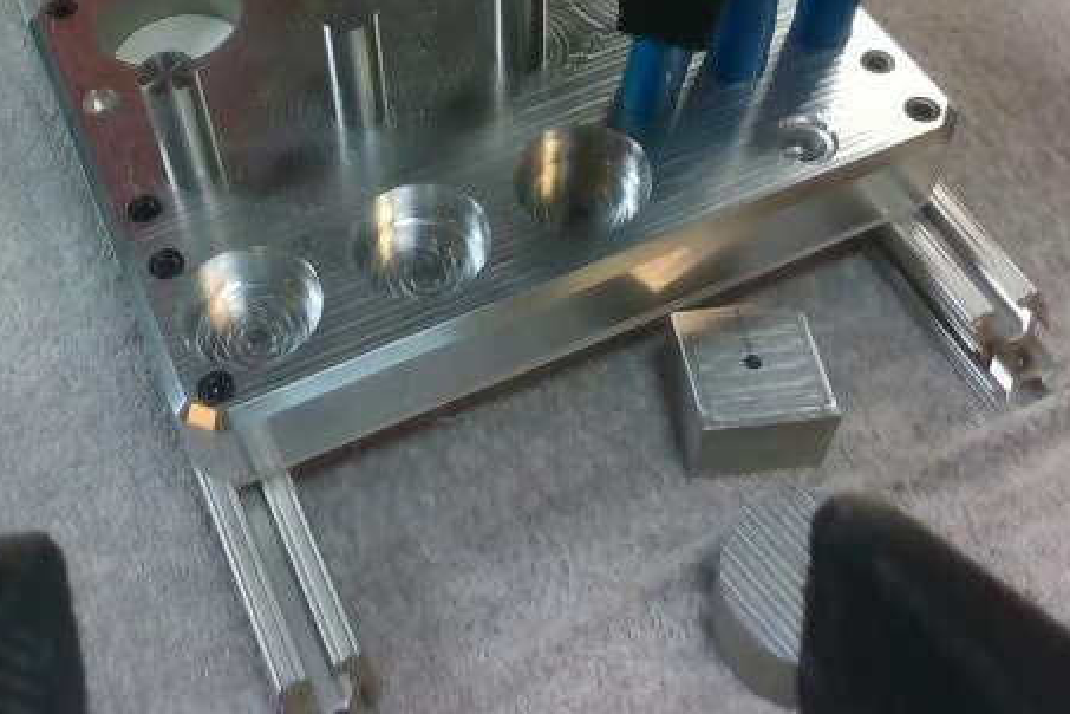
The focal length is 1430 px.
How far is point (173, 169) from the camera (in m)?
0.424
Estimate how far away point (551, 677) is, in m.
0.388
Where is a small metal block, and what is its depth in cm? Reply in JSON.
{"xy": [747, 381], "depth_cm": 40.7}
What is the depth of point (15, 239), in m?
0.496
